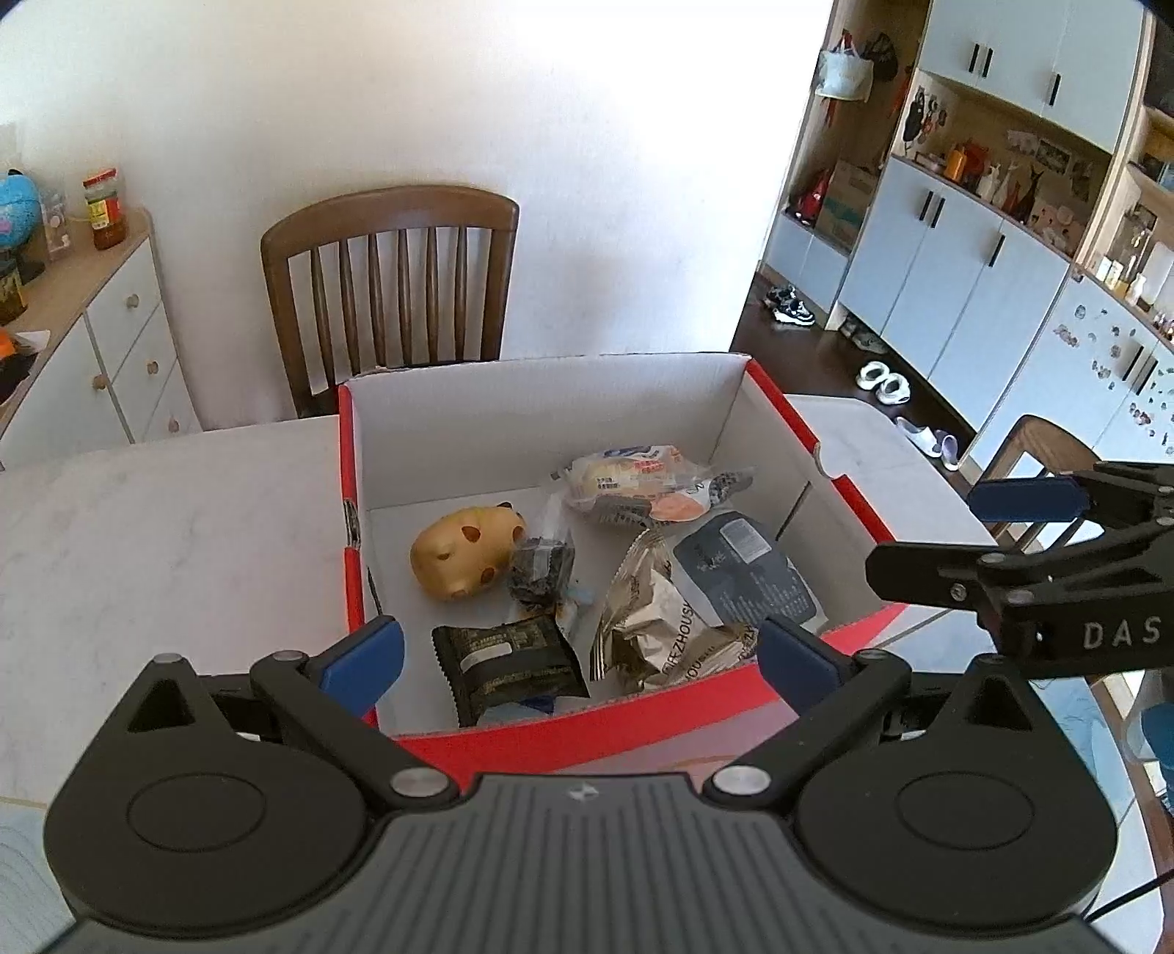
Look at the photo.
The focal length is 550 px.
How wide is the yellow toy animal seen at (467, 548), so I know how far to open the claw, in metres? Somewhere near 0.046 metres.
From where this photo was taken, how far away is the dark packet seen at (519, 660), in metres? Estimated at 0.255 metres.
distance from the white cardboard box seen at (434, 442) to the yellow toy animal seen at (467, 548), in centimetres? Estimated: 8.0 centimetres.
